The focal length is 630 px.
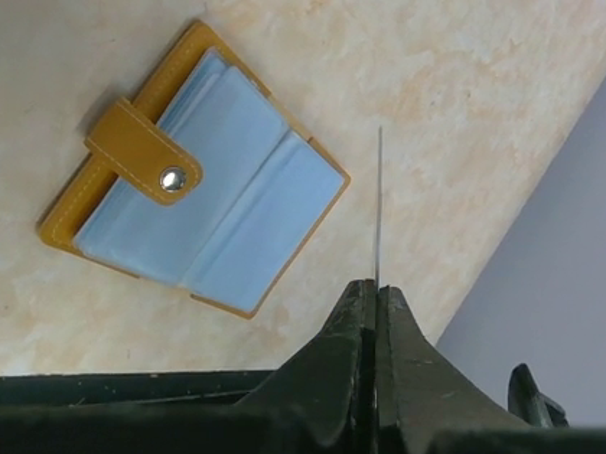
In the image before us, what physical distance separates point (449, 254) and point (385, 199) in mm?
197

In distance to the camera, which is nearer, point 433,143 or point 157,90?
point 157,90

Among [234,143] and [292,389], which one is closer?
[292,389]

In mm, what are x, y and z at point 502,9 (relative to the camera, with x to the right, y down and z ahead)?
(142, -155, 428)

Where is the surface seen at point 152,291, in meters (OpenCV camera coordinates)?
(-0.072, 0.031, 0.313)

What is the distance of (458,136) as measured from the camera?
48.3cm

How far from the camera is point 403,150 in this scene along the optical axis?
42.7 centimetres

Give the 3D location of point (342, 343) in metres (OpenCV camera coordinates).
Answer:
(0.007, 0.019, 0.102)

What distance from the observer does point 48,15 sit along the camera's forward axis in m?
0.205

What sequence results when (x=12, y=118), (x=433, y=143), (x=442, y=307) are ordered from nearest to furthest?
(x=12, y=118)
(x=433, y=143)
(x=442, y=307)

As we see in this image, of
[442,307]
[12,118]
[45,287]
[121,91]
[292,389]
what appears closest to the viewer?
[292,389]

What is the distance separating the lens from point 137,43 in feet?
0.764

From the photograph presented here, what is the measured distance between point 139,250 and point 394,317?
6.99 inches

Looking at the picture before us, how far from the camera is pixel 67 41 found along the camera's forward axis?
0.213 meters

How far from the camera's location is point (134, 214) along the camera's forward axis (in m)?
0.260

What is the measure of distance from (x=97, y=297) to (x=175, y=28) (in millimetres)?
124

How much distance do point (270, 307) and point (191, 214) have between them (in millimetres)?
138

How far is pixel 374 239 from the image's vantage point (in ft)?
1.537

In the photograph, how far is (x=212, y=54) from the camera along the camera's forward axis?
251mm

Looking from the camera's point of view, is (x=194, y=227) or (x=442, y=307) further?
(x=442, y=307)

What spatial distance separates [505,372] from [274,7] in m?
0.622

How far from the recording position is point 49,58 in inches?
8.38

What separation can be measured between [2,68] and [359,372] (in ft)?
0.550
